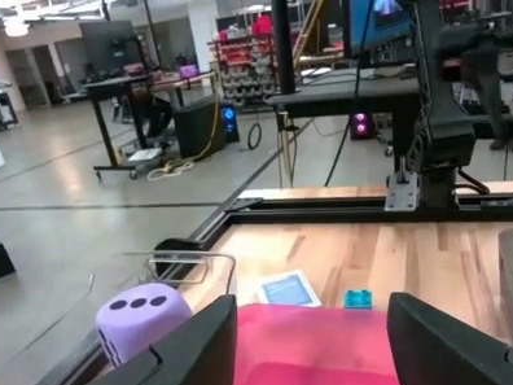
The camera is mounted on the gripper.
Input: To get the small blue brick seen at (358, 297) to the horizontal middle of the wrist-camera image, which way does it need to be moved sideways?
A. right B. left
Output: B
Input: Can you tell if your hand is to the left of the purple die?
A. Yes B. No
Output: B
